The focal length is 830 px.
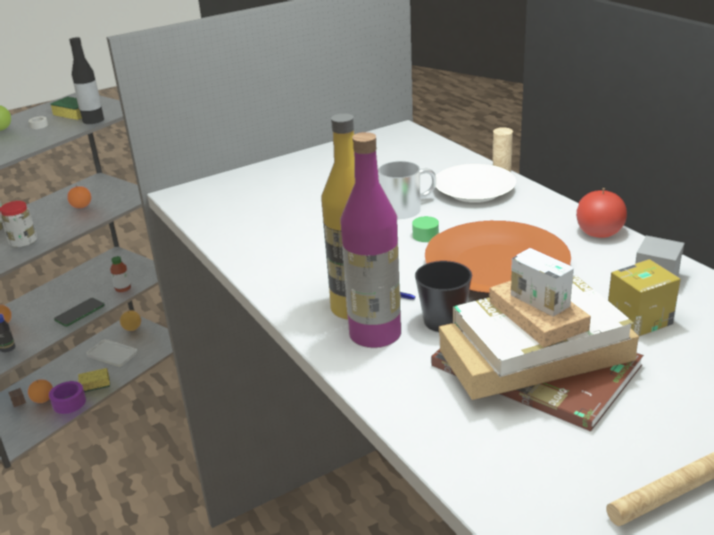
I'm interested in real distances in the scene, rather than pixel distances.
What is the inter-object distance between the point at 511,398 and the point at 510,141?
68.0 cm

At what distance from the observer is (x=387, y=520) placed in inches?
83.49

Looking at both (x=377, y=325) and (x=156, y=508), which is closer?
(x=377, y=325)

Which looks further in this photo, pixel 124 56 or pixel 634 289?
pixel 124 56

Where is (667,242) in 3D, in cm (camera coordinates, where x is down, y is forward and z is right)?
(-3.9, 126.2, 47.0)

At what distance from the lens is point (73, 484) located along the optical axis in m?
2.293

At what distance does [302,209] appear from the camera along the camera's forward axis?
1556mm

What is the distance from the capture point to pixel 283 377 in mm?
2045

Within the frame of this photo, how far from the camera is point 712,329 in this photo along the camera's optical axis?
3.808 ft

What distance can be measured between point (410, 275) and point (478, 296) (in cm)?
12.2

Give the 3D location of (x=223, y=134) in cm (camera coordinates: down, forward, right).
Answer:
(-27.0, 168.6, -27.0)

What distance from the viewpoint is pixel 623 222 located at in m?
1.369

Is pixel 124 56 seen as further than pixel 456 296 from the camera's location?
Yes

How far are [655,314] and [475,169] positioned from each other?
56.8cm

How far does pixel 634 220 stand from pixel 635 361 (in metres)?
0.895

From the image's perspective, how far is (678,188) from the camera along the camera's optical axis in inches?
69.44

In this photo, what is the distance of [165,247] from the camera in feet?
5.654
